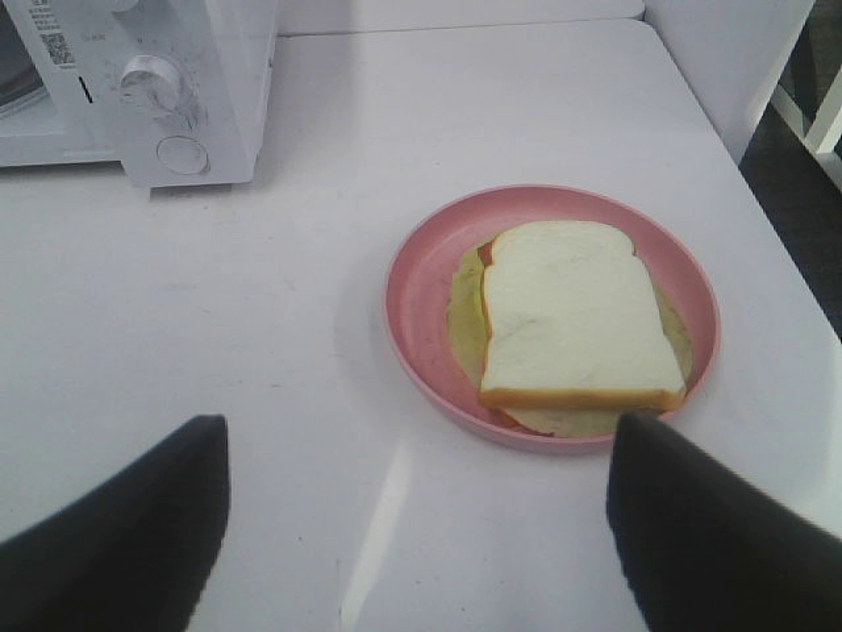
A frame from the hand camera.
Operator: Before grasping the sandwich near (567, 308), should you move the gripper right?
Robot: Yes
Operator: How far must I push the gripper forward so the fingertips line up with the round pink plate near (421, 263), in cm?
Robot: ~33.5 cm
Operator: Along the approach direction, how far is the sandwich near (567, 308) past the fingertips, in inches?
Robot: ~9.9 in
